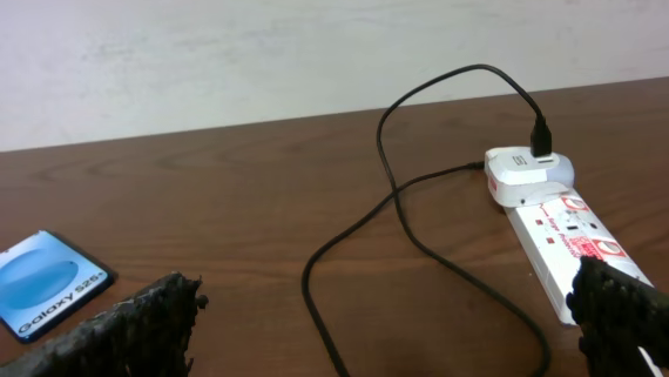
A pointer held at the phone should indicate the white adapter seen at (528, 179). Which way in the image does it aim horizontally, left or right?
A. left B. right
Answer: B. right
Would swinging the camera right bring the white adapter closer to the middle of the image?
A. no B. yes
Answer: B. yes
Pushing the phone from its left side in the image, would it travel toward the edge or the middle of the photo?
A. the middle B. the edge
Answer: A. the middle
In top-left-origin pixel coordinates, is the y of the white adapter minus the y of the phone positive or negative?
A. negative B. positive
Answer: A. negative
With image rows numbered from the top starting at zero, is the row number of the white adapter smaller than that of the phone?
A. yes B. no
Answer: A. yes
